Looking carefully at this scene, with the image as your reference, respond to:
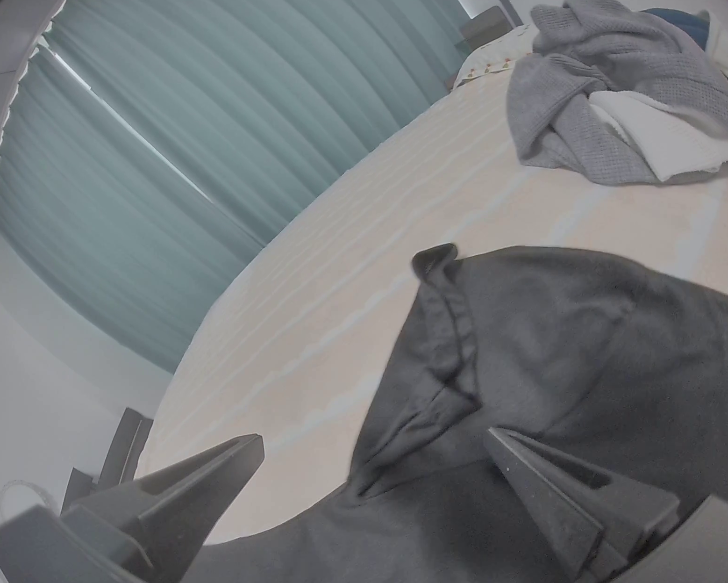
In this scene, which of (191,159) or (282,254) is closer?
(282,254)

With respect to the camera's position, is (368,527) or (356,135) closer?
(368,527)

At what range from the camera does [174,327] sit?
158.3 centimetres

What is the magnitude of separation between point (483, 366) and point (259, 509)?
19.8cm

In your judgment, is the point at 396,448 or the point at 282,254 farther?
the point at 282,254

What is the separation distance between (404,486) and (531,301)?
112mm

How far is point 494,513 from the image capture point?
62 millimetres

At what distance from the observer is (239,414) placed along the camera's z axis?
252mm

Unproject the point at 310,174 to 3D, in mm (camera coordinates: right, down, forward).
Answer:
(-276, -607, 1186)

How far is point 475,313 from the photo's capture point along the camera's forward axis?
0.127 metres

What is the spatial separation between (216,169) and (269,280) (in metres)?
0.972

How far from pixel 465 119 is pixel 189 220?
4.749ft

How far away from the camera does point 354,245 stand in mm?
345

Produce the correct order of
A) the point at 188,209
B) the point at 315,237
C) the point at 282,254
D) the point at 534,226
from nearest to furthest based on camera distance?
the point at 534,226 < the point at 315,237 < the point at 282,254 < the point at 188,209

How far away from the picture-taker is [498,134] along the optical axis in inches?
11.51

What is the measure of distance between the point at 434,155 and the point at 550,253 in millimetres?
362

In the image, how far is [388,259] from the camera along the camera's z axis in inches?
10.02

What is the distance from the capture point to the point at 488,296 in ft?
0.413

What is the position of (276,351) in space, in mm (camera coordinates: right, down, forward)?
(-111, 75, 291)

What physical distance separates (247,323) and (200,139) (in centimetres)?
114.9

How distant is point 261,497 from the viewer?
144 mm

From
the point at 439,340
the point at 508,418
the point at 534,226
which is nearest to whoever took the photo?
the point at 508,418

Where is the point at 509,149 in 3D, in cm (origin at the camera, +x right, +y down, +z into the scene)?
(17.2, -17.3, 24.2)
